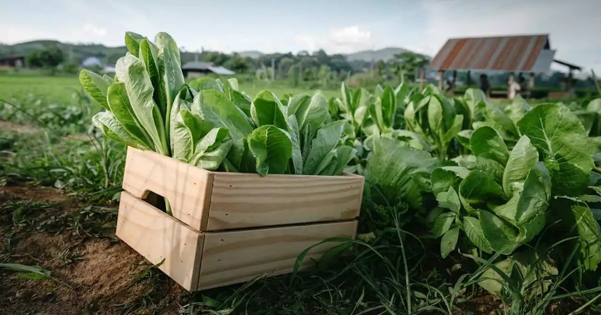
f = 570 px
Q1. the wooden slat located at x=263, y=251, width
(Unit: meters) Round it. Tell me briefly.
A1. roughly 0.08 m

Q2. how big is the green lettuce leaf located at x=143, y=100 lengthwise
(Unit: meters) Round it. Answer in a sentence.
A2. It's about 0.18 m long.

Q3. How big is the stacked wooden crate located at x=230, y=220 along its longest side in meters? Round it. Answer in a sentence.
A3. It's 0.40 m long.

